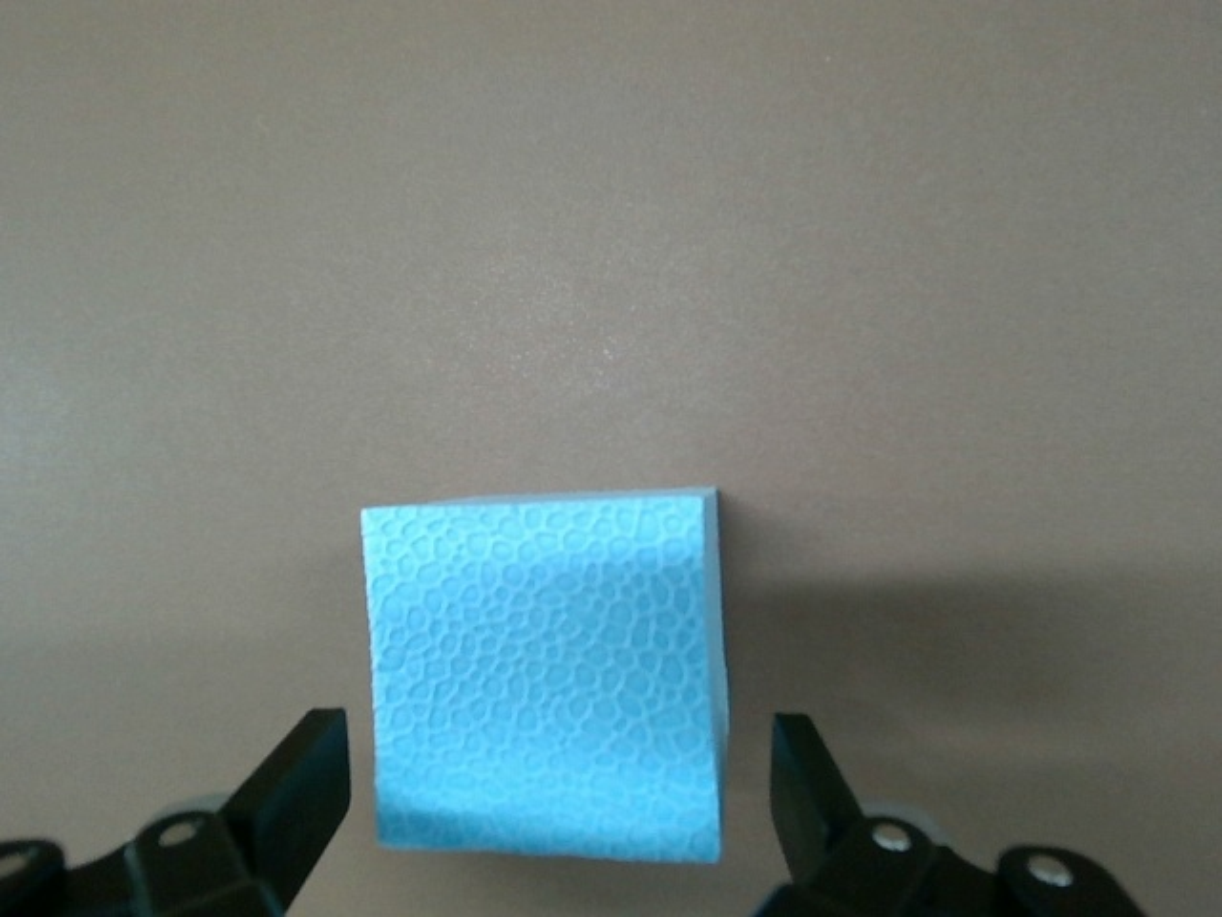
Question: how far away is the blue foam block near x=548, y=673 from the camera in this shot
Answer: Approximately 12.3 centimeters

